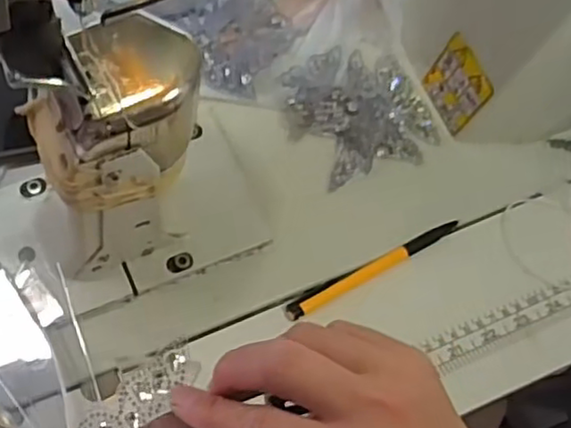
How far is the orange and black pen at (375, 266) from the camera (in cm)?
45.5
